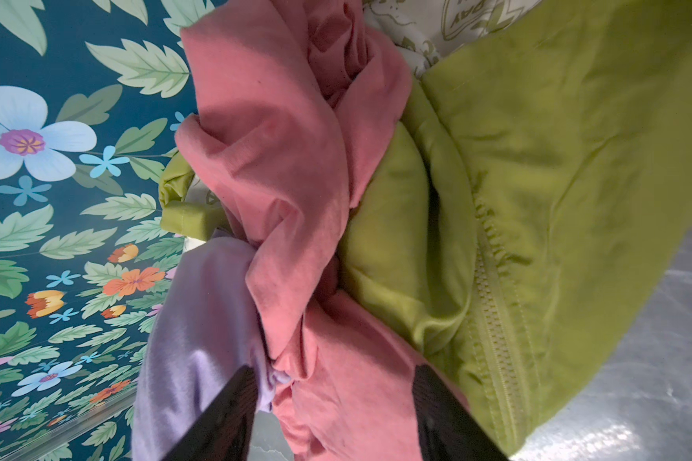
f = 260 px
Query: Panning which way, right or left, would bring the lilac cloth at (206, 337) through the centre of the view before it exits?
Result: Left.
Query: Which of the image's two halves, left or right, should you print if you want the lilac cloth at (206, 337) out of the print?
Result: Right.
